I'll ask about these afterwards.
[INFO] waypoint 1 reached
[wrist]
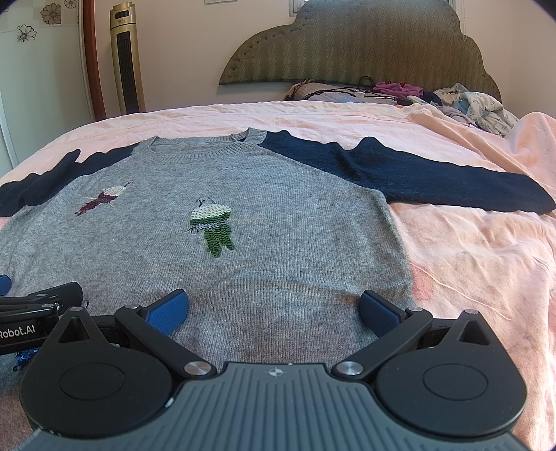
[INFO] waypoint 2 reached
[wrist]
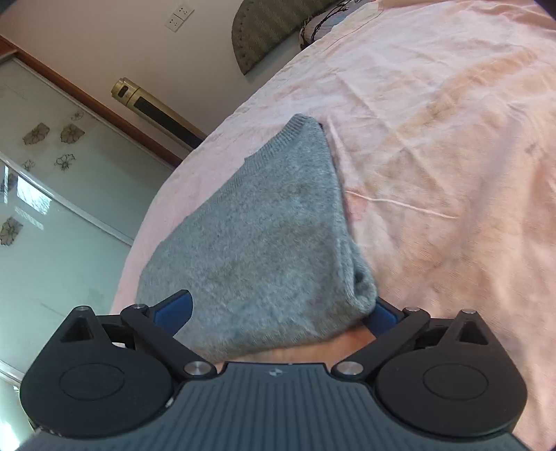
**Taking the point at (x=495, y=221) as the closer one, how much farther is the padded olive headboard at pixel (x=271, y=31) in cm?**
93.4 centimeters.

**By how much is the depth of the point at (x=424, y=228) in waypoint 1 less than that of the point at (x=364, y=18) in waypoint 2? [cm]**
18.5 centimeters.

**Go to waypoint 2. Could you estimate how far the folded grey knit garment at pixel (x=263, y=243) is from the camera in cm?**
19.5 centimeters.

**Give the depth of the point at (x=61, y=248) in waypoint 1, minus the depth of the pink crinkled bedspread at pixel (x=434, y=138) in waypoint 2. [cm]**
2.4 centimeters.

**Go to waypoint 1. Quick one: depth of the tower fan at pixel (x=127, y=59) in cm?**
83.6 centimeters.

